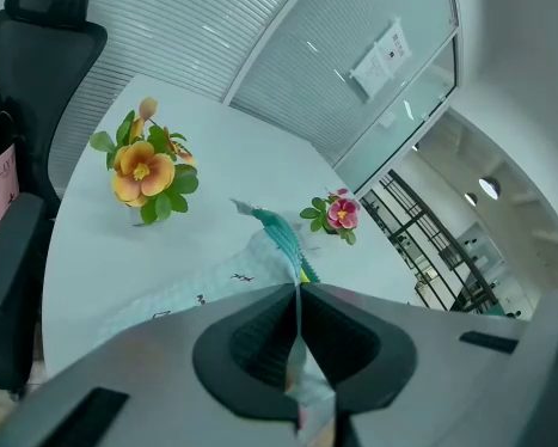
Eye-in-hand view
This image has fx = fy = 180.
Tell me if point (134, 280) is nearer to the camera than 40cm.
Yes.
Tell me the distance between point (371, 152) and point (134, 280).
205.9cm.
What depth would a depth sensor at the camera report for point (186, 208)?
19.3cm.
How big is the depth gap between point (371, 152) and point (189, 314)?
160.2cm.
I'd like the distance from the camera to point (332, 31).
54.1cm.
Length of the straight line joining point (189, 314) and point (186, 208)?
14.3cm.
